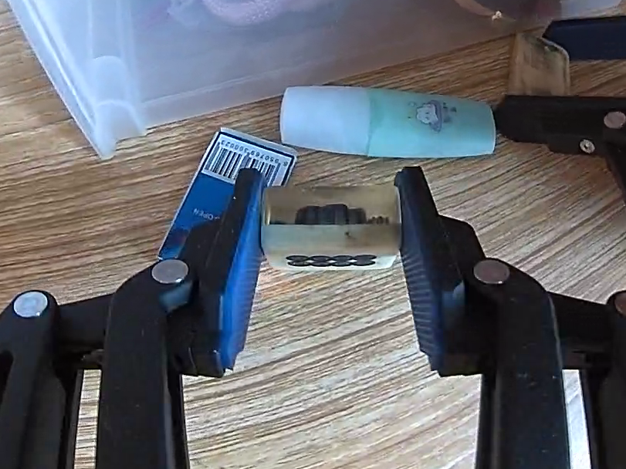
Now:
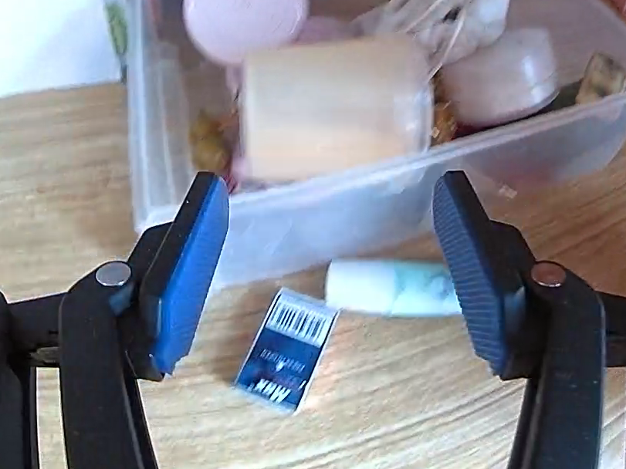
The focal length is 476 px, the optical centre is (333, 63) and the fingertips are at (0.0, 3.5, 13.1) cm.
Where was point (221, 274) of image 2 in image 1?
[151, 113]
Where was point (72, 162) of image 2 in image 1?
out of view
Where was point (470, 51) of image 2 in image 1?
out of view
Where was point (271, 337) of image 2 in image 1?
[206, 189]
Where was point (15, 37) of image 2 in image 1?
out of view
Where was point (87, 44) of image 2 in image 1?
out of view
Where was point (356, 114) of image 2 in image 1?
out of view
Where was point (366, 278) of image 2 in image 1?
[331, 108]
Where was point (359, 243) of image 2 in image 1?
[324, 71]
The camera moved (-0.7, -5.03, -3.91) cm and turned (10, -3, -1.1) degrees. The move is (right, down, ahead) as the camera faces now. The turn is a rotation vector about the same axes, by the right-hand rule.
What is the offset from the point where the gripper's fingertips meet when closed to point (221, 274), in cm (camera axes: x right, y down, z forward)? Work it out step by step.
Same point in image 1: (151, 113)
Lens distortion: too large to triangulate
Depth ≈ 17.5 cm
Right of the camera ≈ -4.5 cm
Down from the camera ≈ 8.6 cm
Offset = (right, down, depth) - fingertips = (-4.5, 8.6, 17.5) - (0.0, 3.5, 13.1) = (-4.5, 5.1, 4.4) cm
Between the fingers? no
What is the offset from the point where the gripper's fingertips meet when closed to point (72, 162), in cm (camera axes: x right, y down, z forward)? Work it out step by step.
Same point in image 1: out of view, so can't triangulate
Depth ≈ 22.9 cm
Right of the camera ≈ -14.3 cm
Down from the camera ≈ 5.4 cm
Offset = (right, down, depth) - fingertips = (-14.3, 5.4, 22.9) - (0.0, 3.5, 13.1) = (-14.3, 1.9, 9.8) cm
Between the fingers? no
